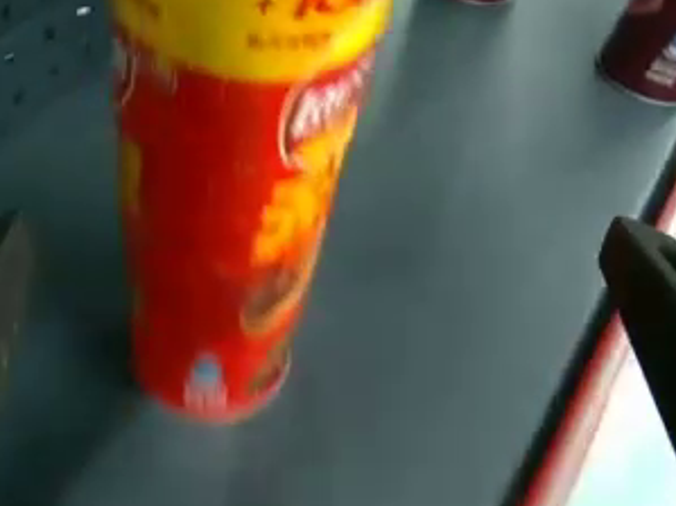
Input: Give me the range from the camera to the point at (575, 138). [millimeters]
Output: 432 mm
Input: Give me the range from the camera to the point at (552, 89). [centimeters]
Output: 46.1 cm
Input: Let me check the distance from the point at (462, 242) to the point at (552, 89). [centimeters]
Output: 15.0 cm
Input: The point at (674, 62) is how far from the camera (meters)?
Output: 0.453 m
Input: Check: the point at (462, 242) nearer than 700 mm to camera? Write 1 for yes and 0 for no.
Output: 1
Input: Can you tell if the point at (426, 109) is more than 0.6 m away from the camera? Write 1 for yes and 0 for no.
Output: 0
